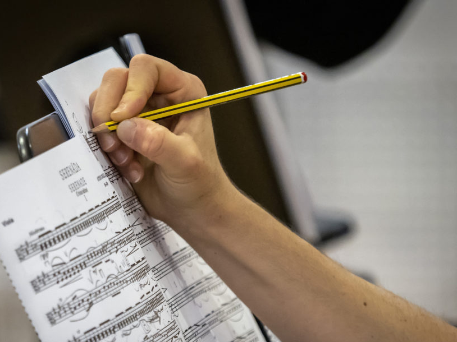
Between the point at (22, 95) and the point at (83, 244), the one that comes first in depth is the point at (83, 244).
Between the yellow pencil and the point at (51, 51), the one that comes first in depth is the yellow pencil.
The estimated depth of the point at (345, 324) from the camera is 51.3 centimeters.
The distance of the point at (345, 324) from the yellow pencil at pixel (213, 99) is about 21.9 centimeters.
